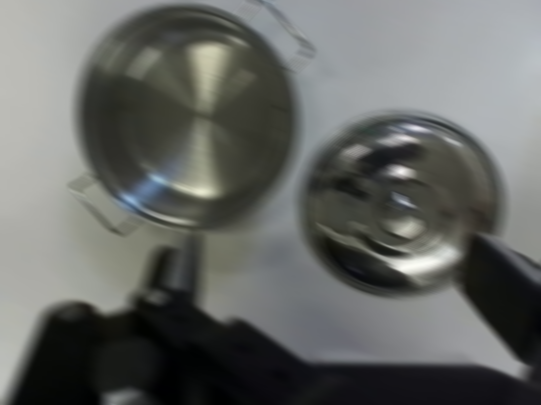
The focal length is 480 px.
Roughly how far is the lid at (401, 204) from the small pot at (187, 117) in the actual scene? About 4.6in.
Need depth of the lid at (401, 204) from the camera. About 9.4in.
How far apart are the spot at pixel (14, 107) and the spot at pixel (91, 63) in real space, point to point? About 3.2in.
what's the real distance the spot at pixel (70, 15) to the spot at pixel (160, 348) About 7.9in.
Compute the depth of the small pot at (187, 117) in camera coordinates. About 9.6in.
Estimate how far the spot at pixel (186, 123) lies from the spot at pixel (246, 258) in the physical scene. About 3.2in.
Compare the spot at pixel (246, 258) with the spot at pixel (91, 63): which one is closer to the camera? The spot at pixel (91, 63).
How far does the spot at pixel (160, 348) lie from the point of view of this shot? About 4.3in.
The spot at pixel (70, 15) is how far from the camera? About 9.4in.
